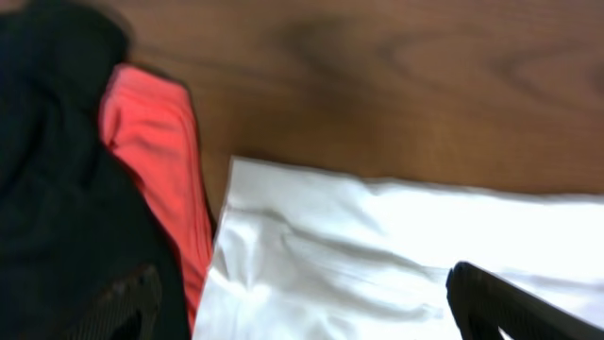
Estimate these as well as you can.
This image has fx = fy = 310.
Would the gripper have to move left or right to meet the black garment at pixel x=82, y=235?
Should be left.
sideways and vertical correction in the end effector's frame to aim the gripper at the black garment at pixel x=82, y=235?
You'd move 15.7 cm to the left and 6.5 cm down.
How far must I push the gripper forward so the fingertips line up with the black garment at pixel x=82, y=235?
Looks like 10.2 cm.
